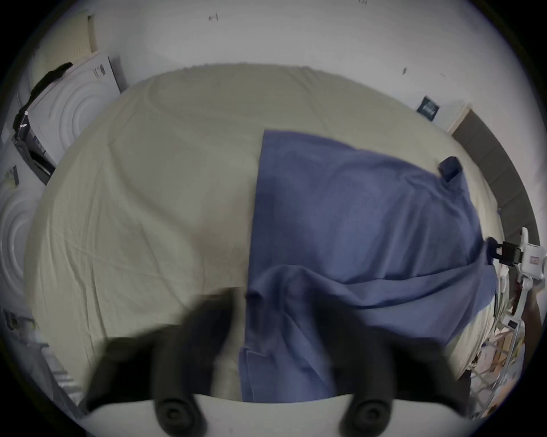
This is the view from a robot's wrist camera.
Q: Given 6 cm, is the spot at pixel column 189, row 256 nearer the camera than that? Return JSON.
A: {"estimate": false}
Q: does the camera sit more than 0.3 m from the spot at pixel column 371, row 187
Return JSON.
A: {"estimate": false}
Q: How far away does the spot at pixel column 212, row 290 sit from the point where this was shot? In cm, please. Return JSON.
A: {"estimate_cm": 13.5}
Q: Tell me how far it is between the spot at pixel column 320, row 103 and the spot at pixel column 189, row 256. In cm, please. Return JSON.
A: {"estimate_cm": 39.6}
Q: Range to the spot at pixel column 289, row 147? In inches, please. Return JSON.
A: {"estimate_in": 8.2}
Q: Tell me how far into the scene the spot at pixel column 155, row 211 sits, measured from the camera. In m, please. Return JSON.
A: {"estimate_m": 0.160}
